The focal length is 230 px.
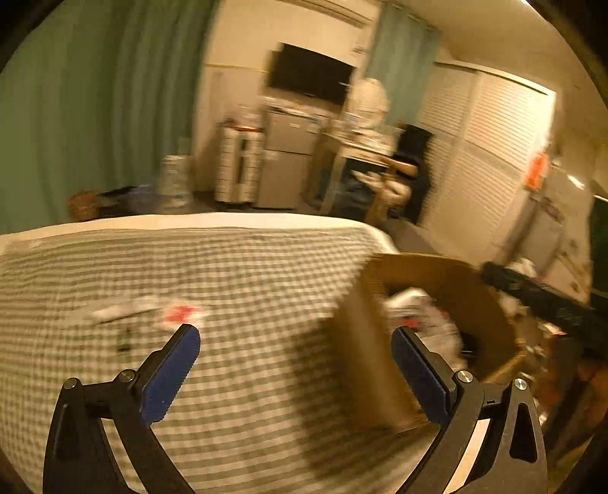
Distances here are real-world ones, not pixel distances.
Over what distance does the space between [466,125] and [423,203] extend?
1.091 metres

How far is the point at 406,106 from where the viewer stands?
1.879 meters

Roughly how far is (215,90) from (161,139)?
610 millimetres

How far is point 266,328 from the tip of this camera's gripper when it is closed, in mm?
250

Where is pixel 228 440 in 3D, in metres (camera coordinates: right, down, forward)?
(-0.083, 0.225, 0.219)

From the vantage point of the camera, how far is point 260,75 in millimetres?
1452

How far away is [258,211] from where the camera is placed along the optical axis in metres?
1.848

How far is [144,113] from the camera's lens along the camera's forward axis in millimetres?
1341

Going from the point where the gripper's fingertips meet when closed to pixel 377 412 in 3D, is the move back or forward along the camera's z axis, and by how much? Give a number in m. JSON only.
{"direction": "forward", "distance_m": 0.086}

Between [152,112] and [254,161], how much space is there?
1025mm

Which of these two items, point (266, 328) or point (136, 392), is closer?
point (136, 392)

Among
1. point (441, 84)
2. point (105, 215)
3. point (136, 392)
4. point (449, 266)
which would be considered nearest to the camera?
point (136, 392)

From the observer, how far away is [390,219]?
90.50 inches

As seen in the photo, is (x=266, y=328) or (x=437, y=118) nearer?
(x=266, y=328)

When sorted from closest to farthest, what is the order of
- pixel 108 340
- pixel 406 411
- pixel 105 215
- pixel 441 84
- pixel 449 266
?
pixel 406 411
pixel 108 340
pixel 449 266
pixel 105 215
pixel 441 84

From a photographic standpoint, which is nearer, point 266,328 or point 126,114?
point 266,328

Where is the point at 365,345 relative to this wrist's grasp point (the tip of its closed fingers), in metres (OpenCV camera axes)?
(0.086, 0.069, 0.133)

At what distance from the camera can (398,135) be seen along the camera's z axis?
6.799 feet

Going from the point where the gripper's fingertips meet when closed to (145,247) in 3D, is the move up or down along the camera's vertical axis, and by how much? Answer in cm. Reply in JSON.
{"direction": "up", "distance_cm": 6.2}

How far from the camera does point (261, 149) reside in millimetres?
1550

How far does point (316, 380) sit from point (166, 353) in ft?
0.932

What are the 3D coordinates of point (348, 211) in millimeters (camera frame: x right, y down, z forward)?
(471, -426, 2003)

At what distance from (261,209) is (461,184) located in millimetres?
1861

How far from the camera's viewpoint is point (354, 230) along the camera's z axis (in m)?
0.635

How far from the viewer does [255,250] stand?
48.6cm

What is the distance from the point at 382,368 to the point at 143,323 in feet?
1.136

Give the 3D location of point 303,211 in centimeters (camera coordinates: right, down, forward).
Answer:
(7.8, -42.1, 201.6)
